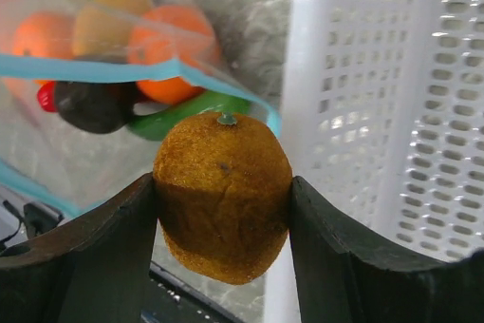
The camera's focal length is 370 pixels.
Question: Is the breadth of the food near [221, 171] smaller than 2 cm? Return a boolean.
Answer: False

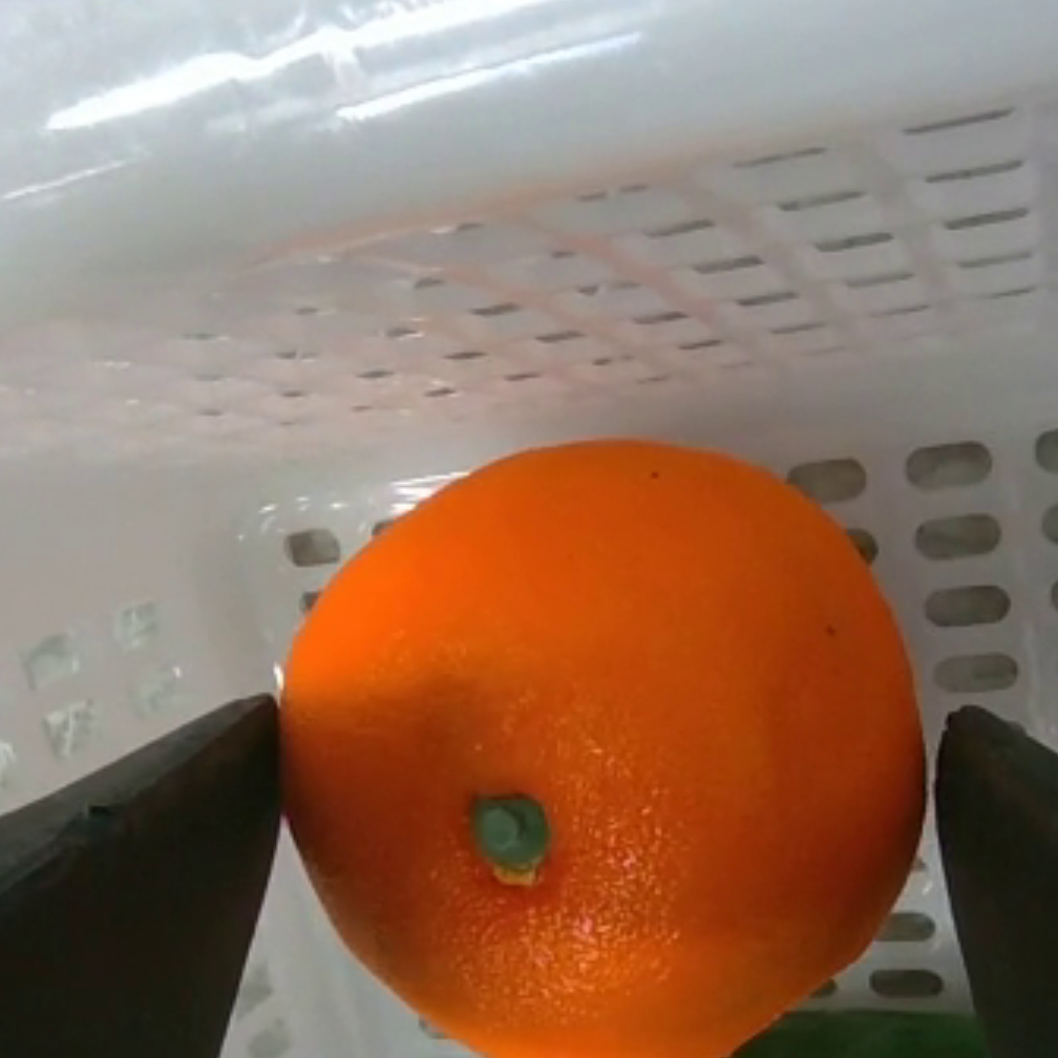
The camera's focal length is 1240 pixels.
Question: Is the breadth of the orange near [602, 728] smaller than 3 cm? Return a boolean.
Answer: False

